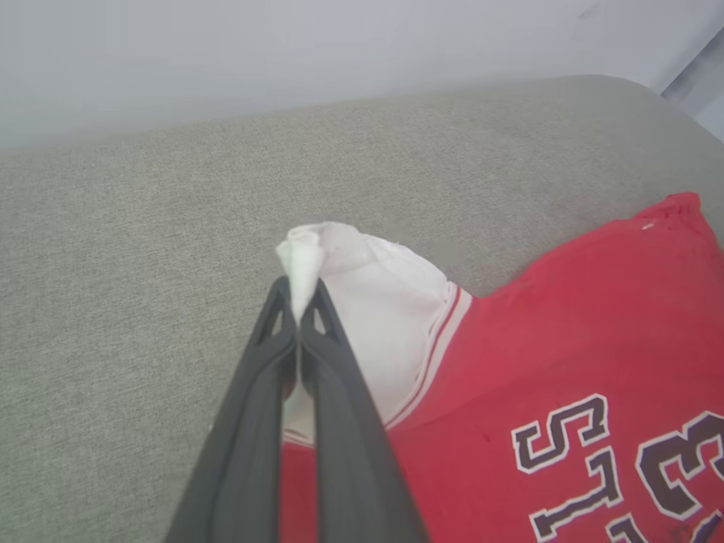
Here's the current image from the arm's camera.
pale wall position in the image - x=133, y=76
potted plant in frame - no
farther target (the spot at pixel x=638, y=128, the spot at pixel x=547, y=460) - the spot at pixel x=638, y=128
